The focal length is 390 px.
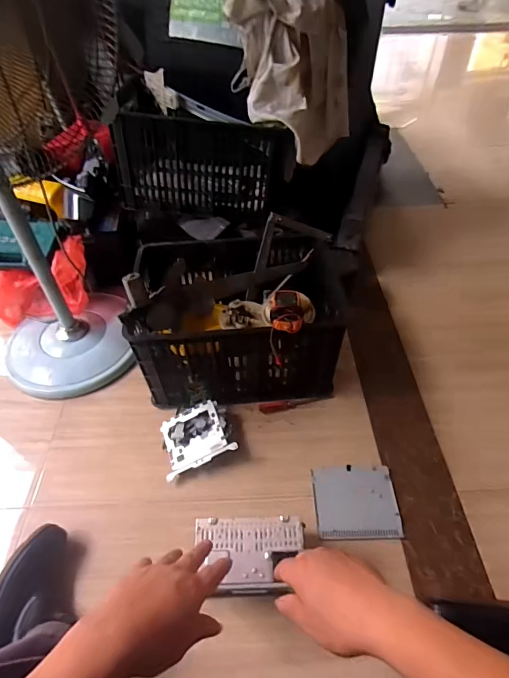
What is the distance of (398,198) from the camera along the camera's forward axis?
5.517 feet

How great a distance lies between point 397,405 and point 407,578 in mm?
380

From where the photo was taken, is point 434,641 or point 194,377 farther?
point 194,377

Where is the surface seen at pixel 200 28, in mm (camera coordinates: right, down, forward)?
(-154, -877, 1110)

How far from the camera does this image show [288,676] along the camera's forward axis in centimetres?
67.9

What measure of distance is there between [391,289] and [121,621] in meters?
1.28

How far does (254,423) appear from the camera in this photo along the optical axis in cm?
100.2

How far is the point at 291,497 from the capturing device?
86.7 centimetres

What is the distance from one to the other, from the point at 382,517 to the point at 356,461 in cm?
13.0

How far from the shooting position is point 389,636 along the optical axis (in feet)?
1.04

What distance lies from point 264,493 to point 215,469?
0.13m

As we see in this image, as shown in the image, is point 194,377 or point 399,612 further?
point 194,377

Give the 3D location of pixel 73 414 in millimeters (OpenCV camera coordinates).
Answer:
(-475, 199, 1035)

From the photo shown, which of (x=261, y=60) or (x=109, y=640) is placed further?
(x=261, y=60)

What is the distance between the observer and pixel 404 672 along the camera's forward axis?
305mm

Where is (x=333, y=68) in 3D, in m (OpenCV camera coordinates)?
(0.228, -0.784, 1.139)

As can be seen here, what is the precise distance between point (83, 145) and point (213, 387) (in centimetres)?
114.0

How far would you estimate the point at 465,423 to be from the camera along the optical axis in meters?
1.21

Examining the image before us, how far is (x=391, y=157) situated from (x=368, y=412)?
141.7 centimetres

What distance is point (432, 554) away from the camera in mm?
794

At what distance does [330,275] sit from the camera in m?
0.95

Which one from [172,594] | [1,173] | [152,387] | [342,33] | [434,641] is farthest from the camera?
[342,33]

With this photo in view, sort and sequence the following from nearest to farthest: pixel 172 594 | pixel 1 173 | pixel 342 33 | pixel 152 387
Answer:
pixel 172 594 < pixel 1 173 < pixel 152 387 < pixel 342 33
